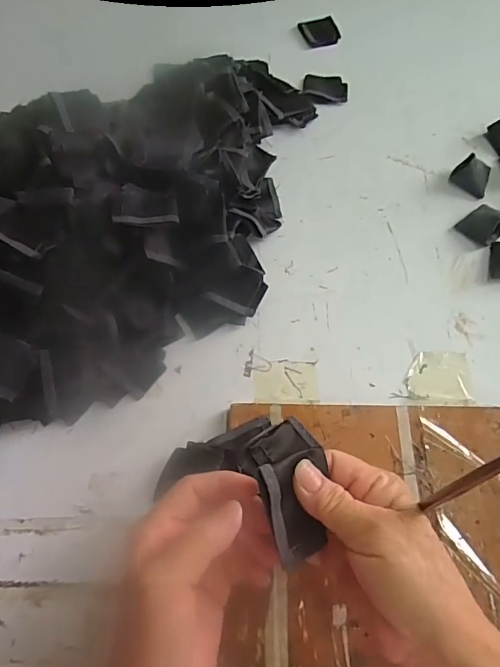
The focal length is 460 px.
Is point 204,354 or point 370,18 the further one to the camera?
point 370,18

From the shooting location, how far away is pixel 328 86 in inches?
22.44

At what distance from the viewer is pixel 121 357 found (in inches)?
15.55

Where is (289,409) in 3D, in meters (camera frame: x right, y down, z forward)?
(0.032, 0.062, 0.377)

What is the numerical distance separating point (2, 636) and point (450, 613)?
301 mm

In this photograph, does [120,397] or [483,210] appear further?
[483,210]

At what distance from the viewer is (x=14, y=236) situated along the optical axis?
1.206 feet

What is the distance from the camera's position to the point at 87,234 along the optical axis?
385 mm

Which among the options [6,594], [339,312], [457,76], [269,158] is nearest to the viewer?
[6,594]

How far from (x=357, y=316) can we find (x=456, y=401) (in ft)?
0.36

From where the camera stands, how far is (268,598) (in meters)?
0.32

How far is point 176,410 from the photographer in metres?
0.39

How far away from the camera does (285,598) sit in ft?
1.04

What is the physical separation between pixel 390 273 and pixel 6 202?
350 millimetres

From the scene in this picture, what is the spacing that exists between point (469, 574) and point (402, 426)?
0.11 metres

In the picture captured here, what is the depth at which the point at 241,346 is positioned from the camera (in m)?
0.42

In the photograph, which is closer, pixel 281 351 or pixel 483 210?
pixel 281 351

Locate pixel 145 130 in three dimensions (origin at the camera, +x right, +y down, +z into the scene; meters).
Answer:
(-0.097, -0.188, 0.427)

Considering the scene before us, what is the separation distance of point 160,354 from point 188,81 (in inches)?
11.06

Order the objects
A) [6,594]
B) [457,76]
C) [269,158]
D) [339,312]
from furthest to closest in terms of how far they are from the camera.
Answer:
1. [457,76]
2. [269,158]
3. [339,312]
4. [6,594]

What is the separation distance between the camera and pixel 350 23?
0.62 meters

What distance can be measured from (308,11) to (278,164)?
0.29 meters

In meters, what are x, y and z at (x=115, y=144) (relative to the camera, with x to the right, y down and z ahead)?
(-0.121, -0.170, 0.414)
